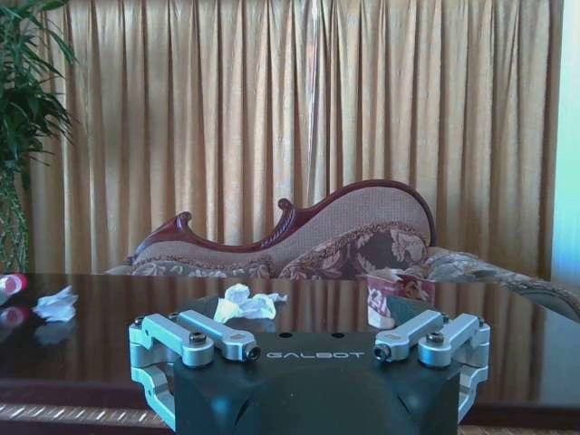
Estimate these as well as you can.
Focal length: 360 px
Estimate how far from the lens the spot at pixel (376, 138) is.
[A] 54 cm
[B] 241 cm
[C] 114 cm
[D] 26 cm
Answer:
B
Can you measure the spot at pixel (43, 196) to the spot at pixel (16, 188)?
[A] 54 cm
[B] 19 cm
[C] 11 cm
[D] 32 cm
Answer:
A
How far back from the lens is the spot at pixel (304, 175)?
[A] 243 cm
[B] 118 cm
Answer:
A
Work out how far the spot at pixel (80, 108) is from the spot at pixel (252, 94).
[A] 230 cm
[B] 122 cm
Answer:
B
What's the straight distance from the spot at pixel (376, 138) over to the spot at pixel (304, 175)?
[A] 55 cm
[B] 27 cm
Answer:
A
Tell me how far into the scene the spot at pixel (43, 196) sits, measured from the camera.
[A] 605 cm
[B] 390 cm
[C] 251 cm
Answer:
C
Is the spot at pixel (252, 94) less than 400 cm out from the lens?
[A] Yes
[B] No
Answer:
A
